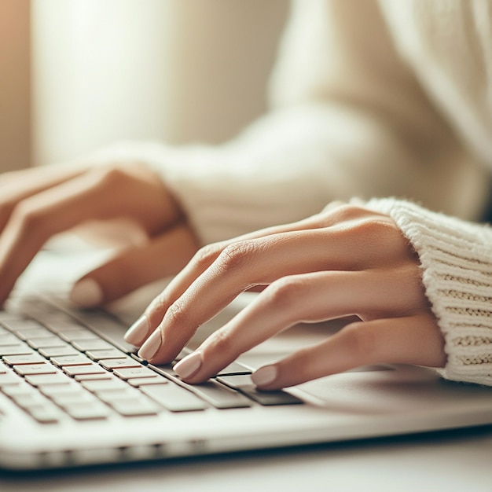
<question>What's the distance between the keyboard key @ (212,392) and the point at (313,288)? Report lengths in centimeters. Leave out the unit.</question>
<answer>5.2</answer>
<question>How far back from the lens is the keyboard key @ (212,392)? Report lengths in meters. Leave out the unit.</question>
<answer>0.350</answer>
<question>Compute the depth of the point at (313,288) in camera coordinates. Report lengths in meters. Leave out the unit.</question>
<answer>0.369</answer>
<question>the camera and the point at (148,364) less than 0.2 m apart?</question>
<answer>no</answer>
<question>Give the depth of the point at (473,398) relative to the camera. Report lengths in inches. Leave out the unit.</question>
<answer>14.3</answer>
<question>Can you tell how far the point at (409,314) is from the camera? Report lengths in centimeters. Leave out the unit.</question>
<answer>38.3</answer>
